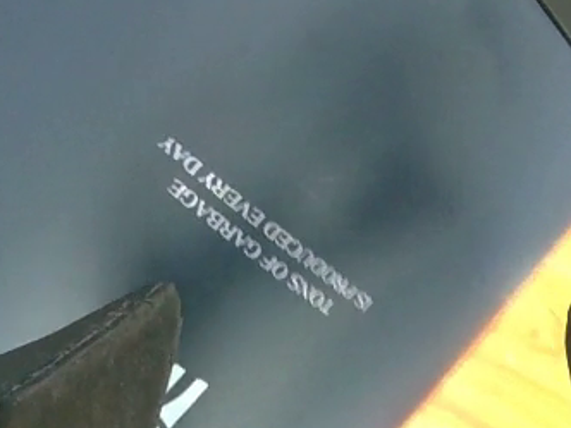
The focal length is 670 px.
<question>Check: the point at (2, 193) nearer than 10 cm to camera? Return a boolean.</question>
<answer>false</answer>
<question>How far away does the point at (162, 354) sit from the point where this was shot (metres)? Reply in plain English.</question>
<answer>In this image, the depth of the point at (162, 354) is roughly 0.14 m.</answer>
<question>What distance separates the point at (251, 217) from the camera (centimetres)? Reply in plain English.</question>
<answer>The point at (251, 217) sits 17 cm from the camera.</answer>
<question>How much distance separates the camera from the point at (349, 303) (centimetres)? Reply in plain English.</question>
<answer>Relative to the camera, the point at (349, 303) sits at a depth of 17 cm.</answer>
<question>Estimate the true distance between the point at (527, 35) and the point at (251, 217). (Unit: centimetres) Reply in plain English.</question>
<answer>The Euclidean distance from the point at (527, 35) to the point at (251, 217) measures 9 cm.</answer>
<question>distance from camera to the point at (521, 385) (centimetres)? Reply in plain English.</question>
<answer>The distance between the lens and the point at (521, 385) is 39 cm.</answer>
